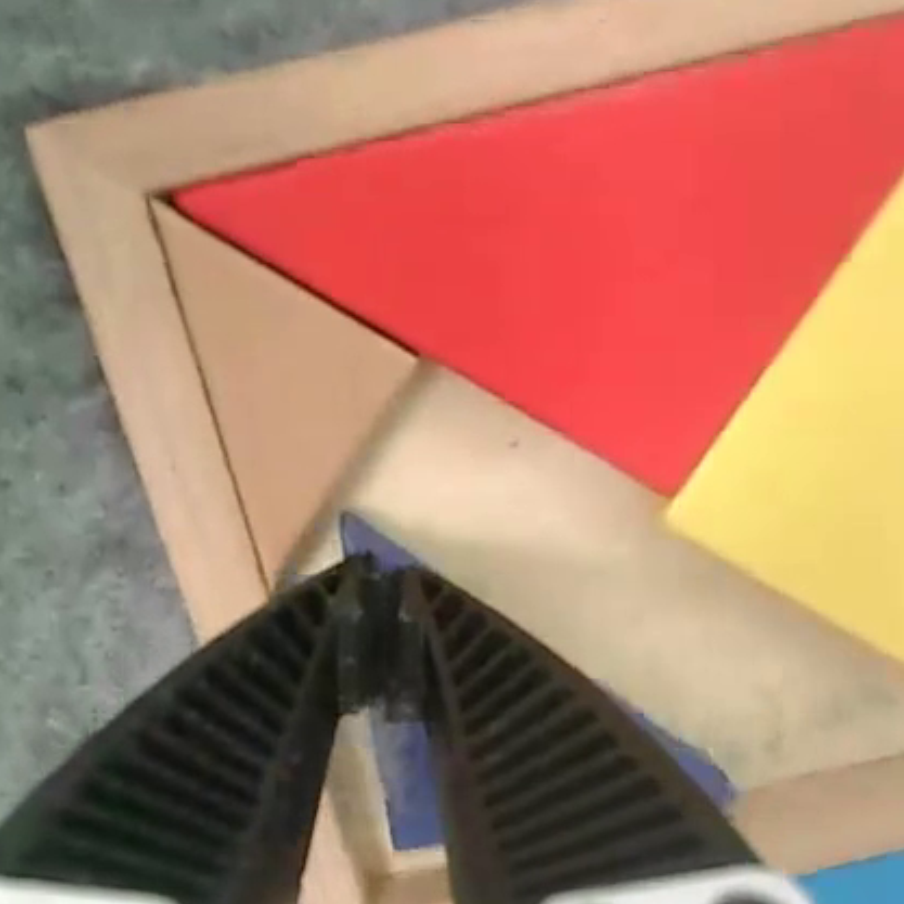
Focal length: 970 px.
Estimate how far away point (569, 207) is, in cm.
11.3
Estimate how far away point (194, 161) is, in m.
0.111
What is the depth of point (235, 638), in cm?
10.5
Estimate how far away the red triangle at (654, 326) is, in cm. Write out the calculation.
True span ≈ 4.7 cm
Endpoints: (597, 90), (689, 471)
Apparent span = sqrt((689 - 597)^2 + (471 - 90)^2) = 392 px
Depth = focal length * true span / apparent span = 970 * 4.7 / 392 = 11.6 cm
